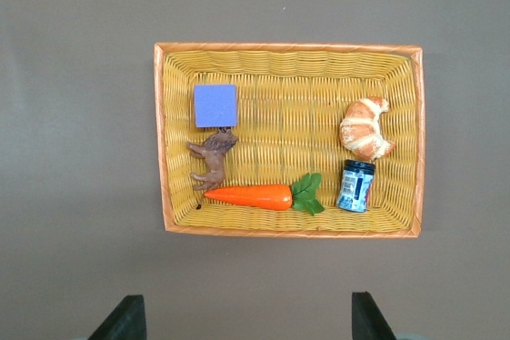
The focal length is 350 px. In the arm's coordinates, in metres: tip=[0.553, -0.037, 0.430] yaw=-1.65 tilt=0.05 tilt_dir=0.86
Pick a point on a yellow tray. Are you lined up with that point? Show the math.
Yellow tray: pixel (162, 133)
Where the gripper would land: (273, 185)
Gap right in the image ≈ -0.163 m
Gap up in the image ≈ 0.085 m
Image right, in the arm's axes = (cos(yaw), sin(yaw)) = (cos(-1.65), sin(-1.65)) = (-0.079, -0.997)
Image up, in the arm's axes = (-sin(yaw), cos(yaw)) = (0.997, -0.079)
Move = gap right × image right + gap up × image up = -0.163 × (-0.079, -0.997) + 0.085 × (0.997, -0.079) = (0.098, 0.156) m
Target = tip + move = (0.553, -0.037) + (0.098, 0.156) = (0.651, 0.119) m
Distance to move = √(0.098² + 0.156²) = 0.184 m
Lined up (within 0.02 m)? 0.184 ≥ 0.02, so no
